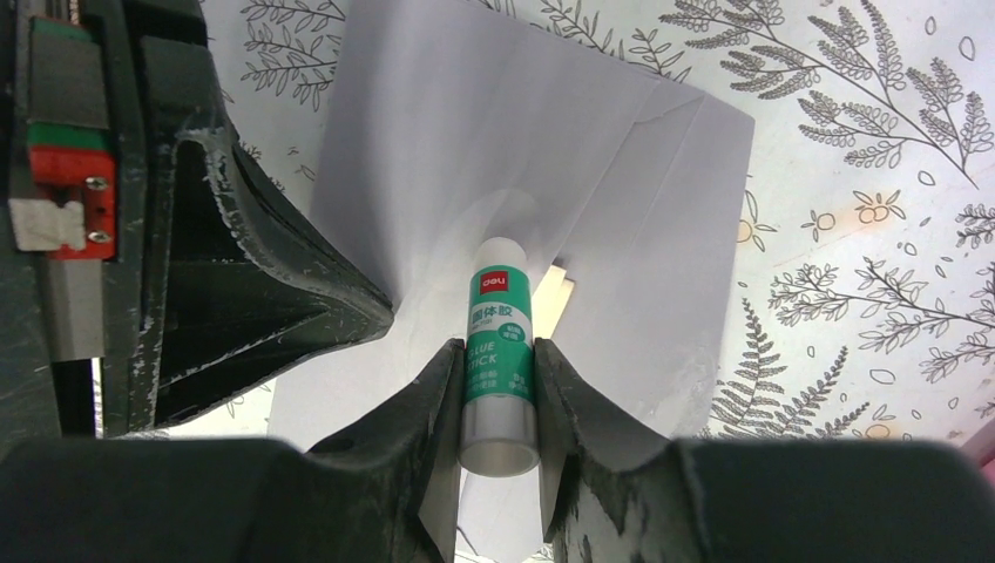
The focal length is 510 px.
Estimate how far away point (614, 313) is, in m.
0.19
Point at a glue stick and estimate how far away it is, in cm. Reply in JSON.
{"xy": [499, 448], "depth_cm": 11.7}
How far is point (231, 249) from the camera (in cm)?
10.4
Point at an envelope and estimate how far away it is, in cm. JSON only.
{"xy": [506, 135], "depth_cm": 16.4}
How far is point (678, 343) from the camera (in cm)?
18.9
